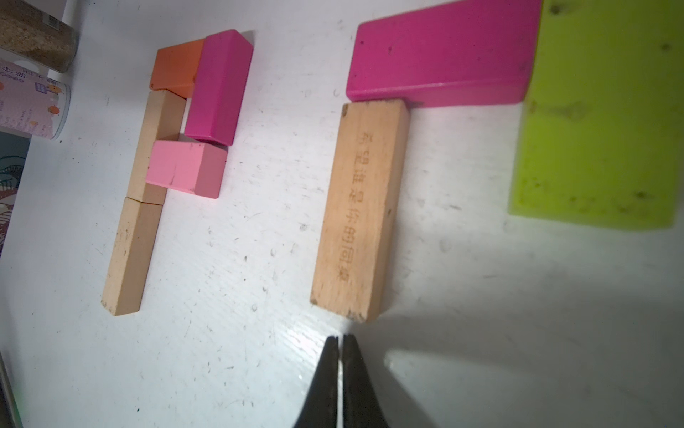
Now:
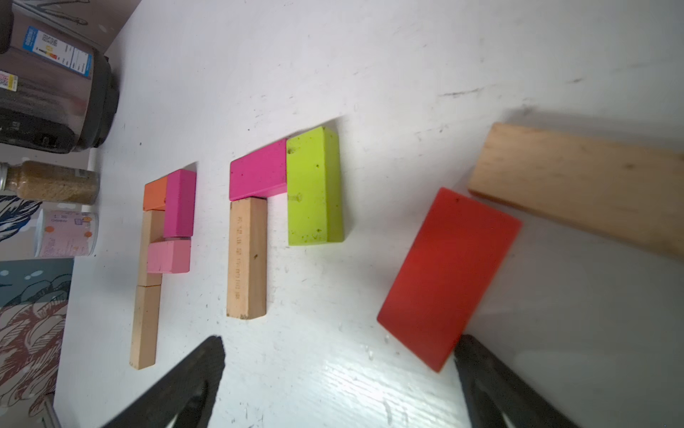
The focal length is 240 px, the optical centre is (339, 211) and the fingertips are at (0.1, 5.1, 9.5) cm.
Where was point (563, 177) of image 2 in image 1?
out of view
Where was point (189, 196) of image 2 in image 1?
[238, 81]
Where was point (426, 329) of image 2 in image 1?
out of view
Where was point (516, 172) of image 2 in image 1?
out of view
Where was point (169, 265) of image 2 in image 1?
[191, 181]
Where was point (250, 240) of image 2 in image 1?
[389, 180]
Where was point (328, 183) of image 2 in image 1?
out of view
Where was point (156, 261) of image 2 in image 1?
[166, 169]
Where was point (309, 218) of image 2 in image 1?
[606, 162]
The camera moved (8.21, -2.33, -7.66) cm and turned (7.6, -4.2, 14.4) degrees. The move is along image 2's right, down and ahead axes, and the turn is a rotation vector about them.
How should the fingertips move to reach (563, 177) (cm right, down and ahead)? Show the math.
Same point in image 1: out of view, so can't triangulate
Estimated depth: about 7.6 cm
Right of the camera = (x - centre x) * depth / focal length = (563 - 339) * 7.6 / 240 = 7.1 cm
Down from the camera = (y - centre y) * depth / focal length = (177 - 211) * 7.6 / 240 = -1.1 cm
Offset = (right, down, depth) - fingertips = (7.1, -1.1, 7.6) - (0.1, 5.1, 9.5) = (7.0, -6.2, -1.9) cm
Between the fingers? no
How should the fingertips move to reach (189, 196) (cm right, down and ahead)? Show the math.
Same point in image 1: (238, 81)
Lens distortion: small
Without the rotation = (238, 81) rotated by (-7.6, 4.2, -14.4) degrees = (240, 147)
Parallax in x = 240 - 189 = 51 px
Pixels from centre = 240 - 339 = -99 px
Depth = (focal length * move right - pixels from centre * move ahead) / parallax = (240 * 8.21 - (-99) * (-7.66)) / 51 = (1970.4 - 758.34) / 51 = 1212.06 / 51 = 23.8 cm
Right of the camera = (x - centre x) * depth / focal length = (189 - 339) * 23.8 / 240 = -14.9 cm
Down from the camera = (y - centre y) * depth / focal length = (196 - 211) * 23.8 / 240 = -1.5 cm
Offset = (right, down, depth) - fingertips = (-14.9, -1.5, 23.8) - (0.1, 5.1, 9.5) = (-15.0, -6.6, 14.3) cm
Between the fingers? no
